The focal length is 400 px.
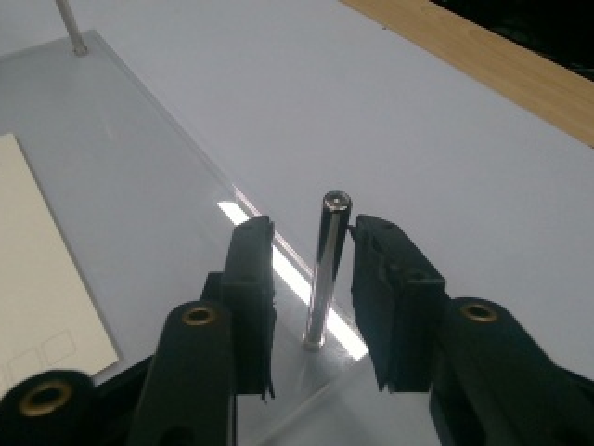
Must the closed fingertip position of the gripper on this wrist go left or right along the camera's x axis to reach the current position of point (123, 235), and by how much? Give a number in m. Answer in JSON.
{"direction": "left", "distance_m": 0.073}

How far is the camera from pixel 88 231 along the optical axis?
0.157m

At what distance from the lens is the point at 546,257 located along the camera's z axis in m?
0.166

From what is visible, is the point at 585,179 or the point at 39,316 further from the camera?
the point at 585,179

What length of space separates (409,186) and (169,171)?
10.8 cm

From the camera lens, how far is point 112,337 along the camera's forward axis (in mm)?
132

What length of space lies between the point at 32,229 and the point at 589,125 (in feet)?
1.003

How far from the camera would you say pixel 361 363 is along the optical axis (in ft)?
0.439

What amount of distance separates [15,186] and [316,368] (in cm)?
14.7

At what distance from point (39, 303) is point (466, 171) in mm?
187

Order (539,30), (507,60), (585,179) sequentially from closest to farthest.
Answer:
(585,179) < (507,60) < (539,30)

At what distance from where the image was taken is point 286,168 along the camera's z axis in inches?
7.36

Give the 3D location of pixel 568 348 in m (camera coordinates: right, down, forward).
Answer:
(0.093, 0.043, 0.142)

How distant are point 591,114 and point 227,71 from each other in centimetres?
22.7

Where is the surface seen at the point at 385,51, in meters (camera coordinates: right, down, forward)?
(0.055, -0.108, 0.256)

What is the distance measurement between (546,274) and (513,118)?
0.324 ft

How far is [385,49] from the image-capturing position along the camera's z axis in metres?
0.258

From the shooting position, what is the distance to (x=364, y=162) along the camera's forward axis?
0.193 metres

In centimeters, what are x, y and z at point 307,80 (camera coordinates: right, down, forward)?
(0.6, -8.1, 23.1)

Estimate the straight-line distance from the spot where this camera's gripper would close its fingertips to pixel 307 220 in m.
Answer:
0.057

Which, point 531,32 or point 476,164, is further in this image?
point 531,32

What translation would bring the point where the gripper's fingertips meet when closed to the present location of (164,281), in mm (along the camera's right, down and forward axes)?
(-52, 15, 34)

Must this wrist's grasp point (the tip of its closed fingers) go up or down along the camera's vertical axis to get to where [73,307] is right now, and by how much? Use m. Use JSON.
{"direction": "down", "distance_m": 0.023}

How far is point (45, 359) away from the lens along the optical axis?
0.413ft

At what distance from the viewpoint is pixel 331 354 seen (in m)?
0.135

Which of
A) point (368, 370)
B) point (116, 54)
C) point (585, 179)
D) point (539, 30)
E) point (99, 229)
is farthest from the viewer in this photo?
point (539, 30)

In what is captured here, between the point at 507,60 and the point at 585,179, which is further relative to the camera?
the point at 507,60
